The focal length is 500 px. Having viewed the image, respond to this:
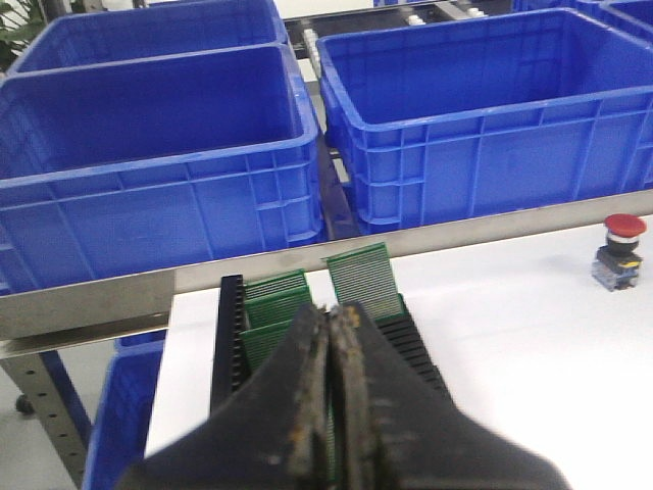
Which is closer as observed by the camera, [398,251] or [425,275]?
[425,275]

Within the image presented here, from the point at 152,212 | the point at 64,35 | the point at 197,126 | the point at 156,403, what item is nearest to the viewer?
the point at 156,403

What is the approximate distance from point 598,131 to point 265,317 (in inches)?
17.56

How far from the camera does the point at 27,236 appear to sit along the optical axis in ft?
1.799

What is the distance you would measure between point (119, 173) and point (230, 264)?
0.166 meters

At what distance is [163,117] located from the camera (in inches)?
31.72

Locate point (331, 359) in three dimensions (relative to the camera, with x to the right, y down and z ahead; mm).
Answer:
(1, 30, 109)

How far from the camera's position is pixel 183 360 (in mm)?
510

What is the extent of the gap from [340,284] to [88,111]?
54.0 centimetres

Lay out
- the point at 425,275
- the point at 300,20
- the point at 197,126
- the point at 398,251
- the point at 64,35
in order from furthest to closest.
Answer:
the point at 300,20, the point at 64,35, the point at 197,126, the point at 398,251, the point at 425,275

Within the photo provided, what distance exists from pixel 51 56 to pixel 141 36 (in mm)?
180

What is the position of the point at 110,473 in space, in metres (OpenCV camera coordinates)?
(-0.380, 0.440, 0.886)

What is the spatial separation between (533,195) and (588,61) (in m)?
0.291

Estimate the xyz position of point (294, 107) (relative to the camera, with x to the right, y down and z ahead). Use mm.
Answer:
(-42, -146, 639)

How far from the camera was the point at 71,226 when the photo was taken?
54.9cm

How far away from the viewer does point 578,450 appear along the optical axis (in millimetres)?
383

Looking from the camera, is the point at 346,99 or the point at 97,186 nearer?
the point at 97,186

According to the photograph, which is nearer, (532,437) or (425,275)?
(532,437)

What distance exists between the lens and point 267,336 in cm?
40.5

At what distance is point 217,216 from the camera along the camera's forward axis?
0.576 m

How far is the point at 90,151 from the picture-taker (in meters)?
0.819

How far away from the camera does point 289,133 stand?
83.4 cm

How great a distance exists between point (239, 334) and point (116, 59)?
2.725ft
